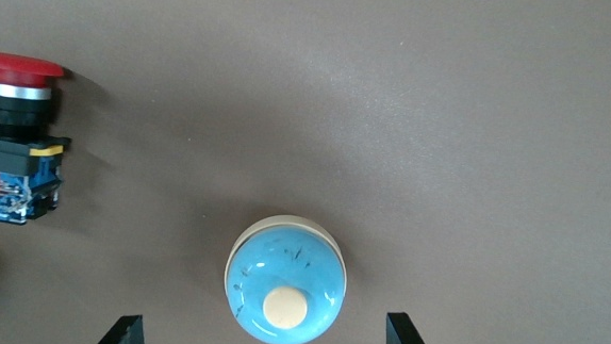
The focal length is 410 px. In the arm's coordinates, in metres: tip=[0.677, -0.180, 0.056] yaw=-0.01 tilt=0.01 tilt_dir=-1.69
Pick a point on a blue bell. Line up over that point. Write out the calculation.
Blue bell: pixel (286, 281)
Spot straight below the gripper: (267, 298)
Error right in the image ~ 0.009 m
Error up in the image ~ 0.007 m
Image right, in the arm's axes = (cos(yaw), sin(yaw)) = (cos(-0.01), sin(-0.01)) = (1.000, -0.010)
Image up, in the arm's axes = (-sin(yaw), cos(yaw)) = (0.010, 1.000)
Move = error right * image right + error up * image up = 0.009 * (1.000, -0.010) + 0.007 * (0.010, 1.000) = (0.009, 0.007) m
Goal = tip + move = (0.677, -0.180) + (0.009, 0.007) = (0.686, -0.173) m
Distance to move = sqrt(0.009**2 + 0.007**2) = 0.011 m
Lined up before the move (within 0.02 m)? 0.011 < 0.02, so yes
